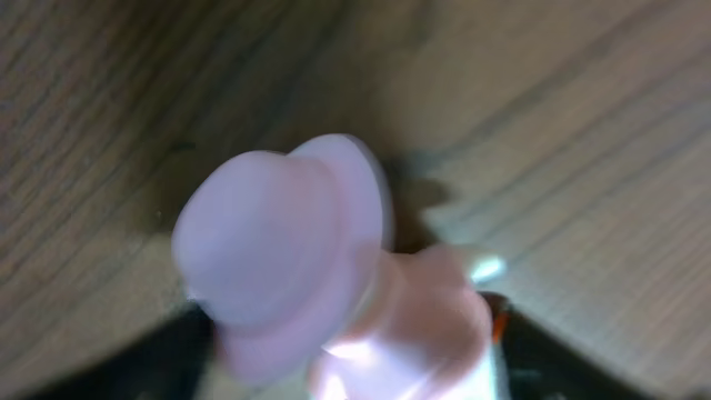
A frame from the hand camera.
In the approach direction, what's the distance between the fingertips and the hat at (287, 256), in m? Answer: 0.009
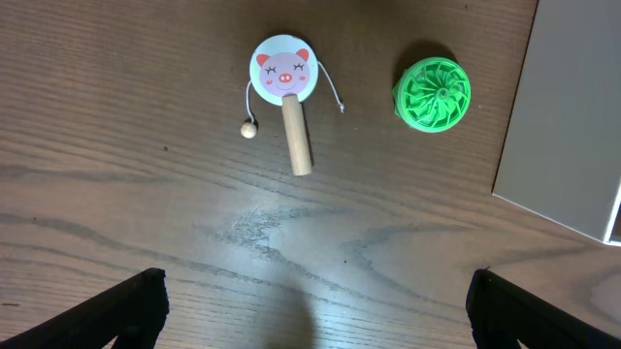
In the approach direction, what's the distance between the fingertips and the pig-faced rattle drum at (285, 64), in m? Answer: 0.167
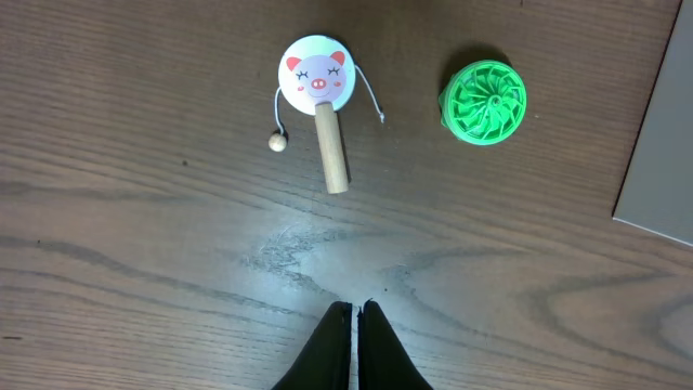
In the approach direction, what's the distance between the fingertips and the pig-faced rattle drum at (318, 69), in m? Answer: 0.167
